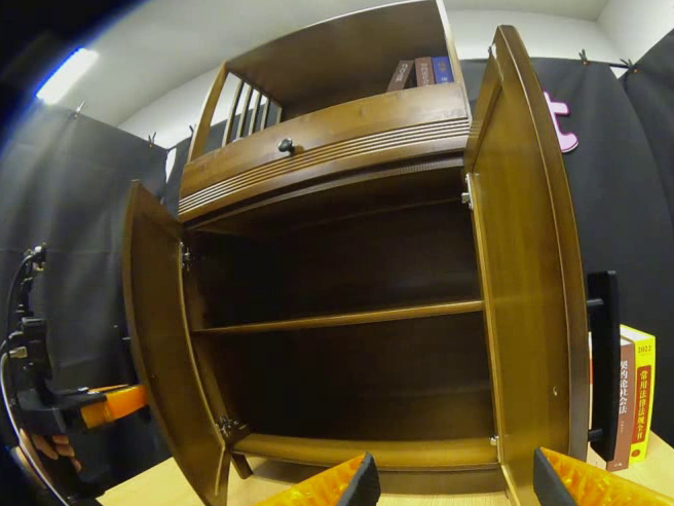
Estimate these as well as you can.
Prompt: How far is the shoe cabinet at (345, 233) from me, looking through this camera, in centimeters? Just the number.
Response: 92.2

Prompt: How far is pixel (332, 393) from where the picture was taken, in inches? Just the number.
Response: 35.7

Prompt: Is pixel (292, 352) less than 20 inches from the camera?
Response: no

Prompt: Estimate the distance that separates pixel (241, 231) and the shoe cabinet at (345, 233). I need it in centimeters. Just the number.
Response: 28.8

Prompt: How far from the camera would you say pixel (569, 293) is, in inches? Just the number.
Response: 4.7

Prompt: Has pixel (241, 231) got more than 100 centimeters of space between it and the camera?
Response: no

